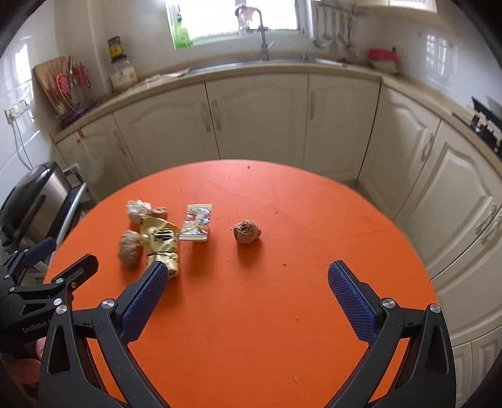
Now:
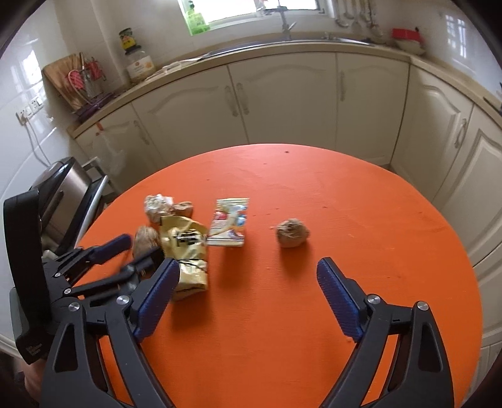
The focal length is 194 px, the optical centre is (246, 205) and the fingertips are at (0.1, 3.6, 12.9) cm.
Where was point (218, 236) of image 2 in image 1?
[187, 233]
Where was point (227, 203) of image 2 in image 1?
[195, 208]
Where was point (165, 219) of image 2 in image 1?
[145, 219]
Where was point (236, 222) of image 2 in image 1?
[202, 222]
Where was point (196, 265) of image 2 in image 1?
[169, 256]
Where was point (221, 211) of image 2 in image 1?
[190, 214]
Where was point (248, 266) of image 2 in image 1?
[211, 257]
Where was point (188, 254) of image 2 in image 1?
[163, 248]
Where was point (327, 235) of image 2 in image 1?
[276, 234]
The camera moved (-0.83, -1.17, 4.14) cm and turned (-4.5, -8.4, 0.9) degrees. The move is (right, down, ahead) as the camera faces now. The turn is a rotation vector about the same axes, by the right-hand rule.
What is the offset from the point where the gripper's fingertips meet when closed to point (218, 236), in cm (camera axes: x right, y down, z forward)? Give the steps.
In image 1: (187, 233)
Lens distortion: small
Corrected for the turn = (187, 233) rotated by (4.5, 8.4, -0.9) degrees = (218, 218)
Parallax in y = 218 - 236 = -18 px
Pixels from centre = 218 - 205 = 13 px
Depth = (focal length * move down - pixels from centre * move ahead) / parallax = (194 * (-1.17) - 13 * 4.14) / (-18) = (-226.98 - 53.82) / (-18) = -280.8 / (-18) = 15.6 cm
Right of the camera = (x - centre x) * depth / focal length = (218 - 246) * 15.6 / 194 = -2.3 cm
Down from the camera = (y - centre y) * depth / focal length = (236 - 205) * 15.6 / 194 = 2.5 cm
Offset = (right, down, depth) - fingertips = (-2.3, 2.5, 15.6) - (0.1, 3.6, 12.9) = (-2.4, -1.1, 2.7) cm
Between the fingers? no
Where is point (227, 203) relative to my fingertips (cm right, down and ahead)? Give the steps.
In image 1: (195, 208)
Lens distortion: small
Corrected for the turn = (195, 208) rotated by (4.5, 8.4, -0.9) degrees = (224, 193)
Parallax in y = 193 - 203 = -10 px
Pixels from centre = 193 - 205 = -12 px
Depth = (focal length * move down - pixels from centre * move ahead) / parallax = (194 * (-1.17) - (-12) * 4.14) / (-10) = (-226.98 - (-49.68)) / (-10) = -177.3 / (-10) = 17.7 cm
Right of the camera = (x - centre x) * depth / focal length = (227 - 246) * 17.7 / 194 = -1.7 cm
Down from the camera = (y - centre y) * depth / focal length = (203 - 205) * 17.7 / 194 = -0.2 cm
Offset = (right, down, depth) - fingertips = (-1.7, -0.2, 17.7) - (0.1, 3.6, 12.9) = (-1.8, -3.8, 4.8) cm
Between the fingers? no
